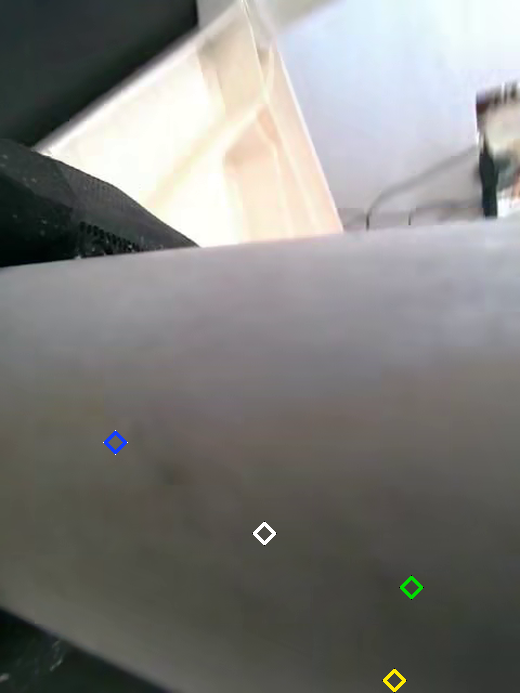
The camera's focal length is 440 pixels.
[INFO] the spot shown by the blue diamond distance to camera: 50 mm
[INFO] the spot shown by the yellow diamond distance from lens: 40 mm
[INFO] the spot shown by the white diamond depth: 44 mm
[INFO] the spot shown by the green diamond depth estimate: 39 mm
